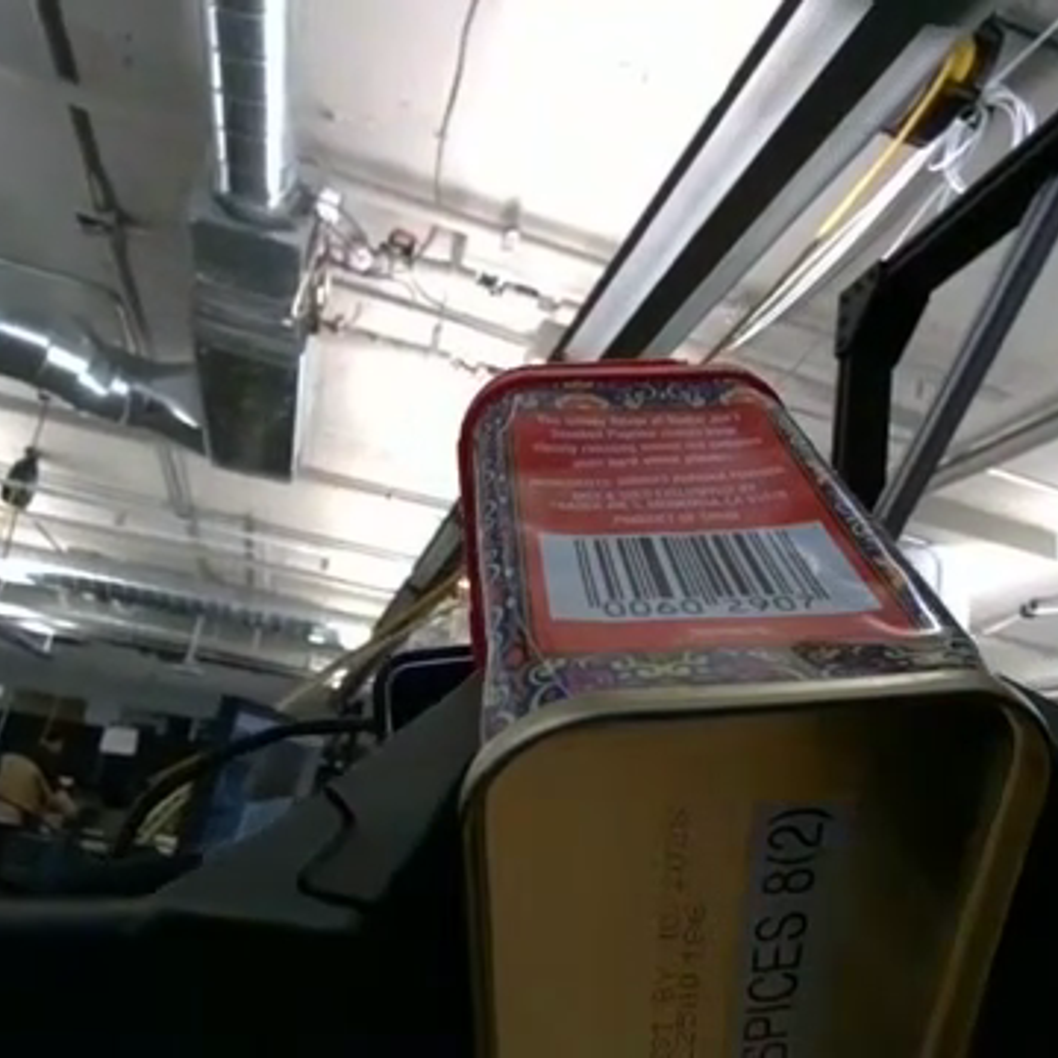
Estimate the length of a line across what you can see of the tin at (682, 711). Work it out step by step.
Physical span ≈ 4.4 cm
Opposite edges: (485, 713), (1026, 708)
Span in pixels = sqrt((1026 - 485)^2 + (713 - 708)^2) = 541 px
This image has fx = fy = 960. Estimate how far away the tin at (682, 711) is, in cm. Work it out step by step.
Distance = focal length * physical span / span in pixels = 960 * 4.4 / 541 = 7.8 cm
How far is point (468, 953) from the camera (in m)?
0.079
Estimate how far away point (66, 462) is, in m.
4.420
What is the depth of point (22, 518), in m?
4.803
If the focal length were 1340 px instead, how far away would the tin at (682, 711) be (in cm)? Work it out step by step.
Distance = focal length * physical span / span in pixels = 1340 * 4.4 / 541 = 10.9 cm
